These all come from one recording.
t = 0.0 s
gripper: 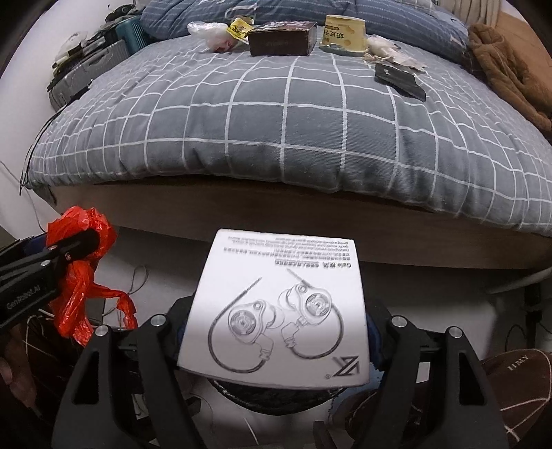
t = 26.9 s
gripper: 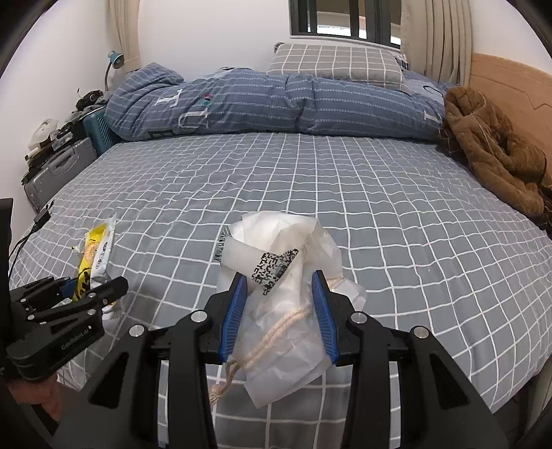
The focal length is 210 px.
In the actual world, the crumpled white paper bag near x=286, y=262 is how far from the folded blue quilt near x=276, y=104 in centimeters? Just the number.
69.7

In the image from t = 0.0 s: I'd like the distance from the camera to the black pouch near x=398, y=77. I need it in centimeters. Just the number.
17.9

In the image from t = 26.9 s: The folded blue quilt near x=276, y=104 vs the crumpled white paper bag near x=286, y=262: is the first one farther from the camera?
yes

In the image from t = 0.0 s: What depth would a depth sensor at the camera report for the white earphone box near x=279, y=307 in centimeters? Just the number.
7.7

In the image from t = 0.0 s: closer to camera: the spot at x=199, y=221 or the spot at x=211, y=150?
spot at x=211, y=150

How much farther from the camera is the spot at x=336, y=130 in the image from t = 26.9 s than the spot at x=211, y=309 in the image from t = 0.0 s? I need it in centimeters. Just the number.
61.6

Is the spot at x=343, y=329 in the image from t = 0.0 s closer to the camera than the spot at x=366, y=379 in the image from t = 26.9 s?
no

